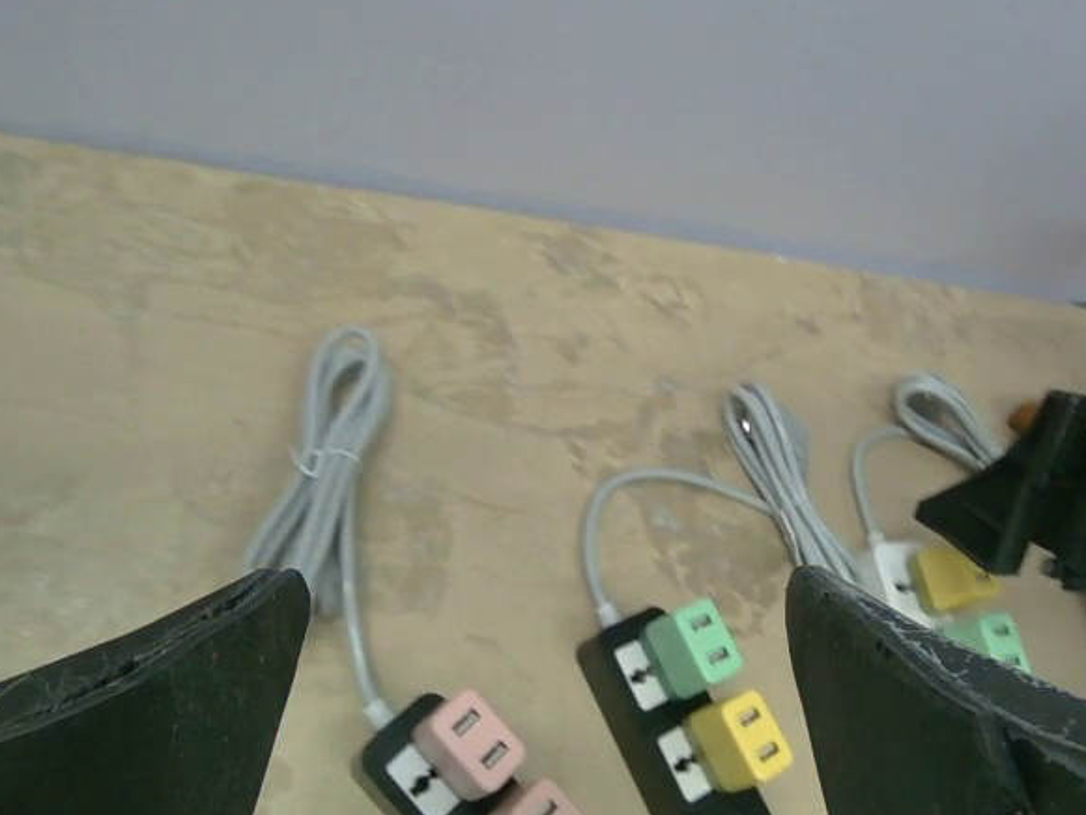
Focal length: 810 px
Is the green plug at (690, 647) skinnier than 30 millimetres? No
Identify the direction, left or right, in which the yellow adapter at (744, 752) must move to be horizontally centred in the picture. Left
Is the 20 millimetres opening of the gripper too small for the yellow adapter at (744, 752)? Yes
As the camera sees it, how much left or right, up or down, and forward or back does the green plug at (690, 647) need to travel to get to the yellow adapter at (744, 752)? Right by 24 millimetres, down by 46 millimetres, back by 14 millimetres
